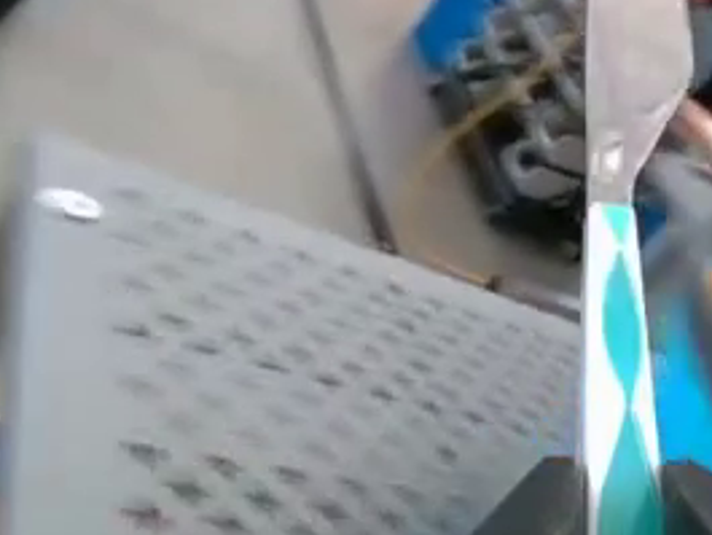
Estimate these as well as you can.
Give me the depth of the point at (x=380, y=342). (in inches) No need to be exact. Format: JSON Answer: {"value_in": 10}
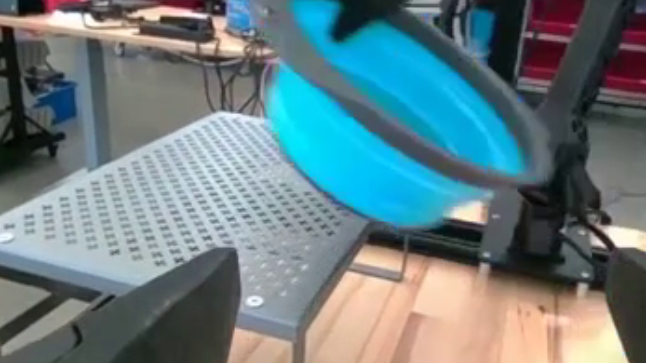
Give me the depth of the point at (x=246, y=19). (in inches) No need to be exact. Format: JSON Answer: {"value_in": 86}
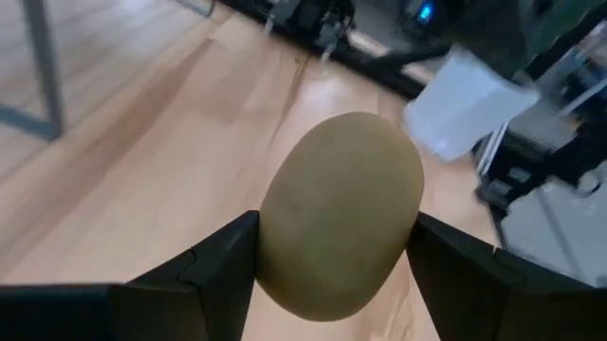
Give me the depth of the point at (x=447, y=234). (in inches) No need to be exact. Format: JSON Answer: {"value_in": 3}
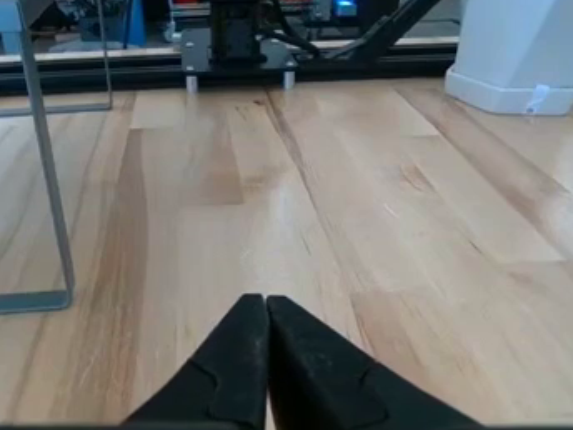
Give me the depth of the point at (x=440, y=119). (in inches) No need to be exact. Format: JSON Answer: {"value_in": 21}
